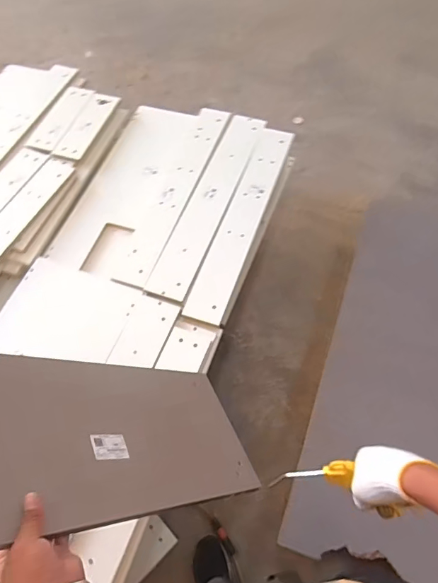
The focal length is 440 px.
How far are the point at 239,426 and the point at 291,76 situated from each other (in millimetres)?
1570

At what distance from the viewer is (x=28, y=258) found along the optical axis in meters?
1.398

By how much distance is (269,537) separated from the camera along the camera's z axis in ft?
4.231

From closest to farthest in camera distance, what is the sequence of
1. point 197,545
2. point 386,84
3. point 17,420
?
point 17,420 → point 197,545 → point 386,84

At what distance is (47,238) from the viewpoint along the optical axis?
1.425 metres

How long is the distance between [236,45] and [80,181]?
3.568ft

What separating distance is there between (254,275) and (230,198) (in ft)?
1.271

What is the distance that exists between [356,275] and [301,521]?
771 mm

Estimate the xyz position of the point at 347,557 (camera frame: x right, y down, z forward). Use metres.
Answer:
(0.325, 0.678, 1.117)

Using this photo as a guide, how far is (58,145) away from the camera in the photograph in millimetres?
1575

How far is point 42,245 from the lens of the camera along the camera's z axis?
1.414m

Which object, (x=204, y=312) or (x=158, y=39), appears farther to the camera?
(x=158, y=39)

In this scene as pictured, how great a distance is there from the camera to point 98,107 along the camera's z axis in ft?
5.434

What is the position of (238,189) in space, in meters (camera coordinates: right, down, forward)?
(0.063, -0.339, 1.486)

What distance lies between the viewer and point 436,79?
1917 millimetres

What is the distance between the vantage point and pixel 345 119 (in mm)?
2047

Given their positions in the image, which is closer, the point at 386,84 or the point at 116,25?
the point at 386,84

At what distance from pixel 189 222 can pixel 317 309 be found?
0.534 meters

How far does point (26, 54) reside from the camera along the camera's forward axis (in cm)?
231.1

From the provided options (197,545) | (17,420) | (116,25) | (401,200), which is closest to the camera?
(17,420)

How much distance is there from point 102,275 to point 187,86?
4.011 ft

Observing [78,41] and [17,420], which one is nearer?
[17,420]

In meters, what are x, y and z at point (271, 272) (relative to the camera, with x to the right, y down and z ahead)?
(0.203, -0.074, 1.732)
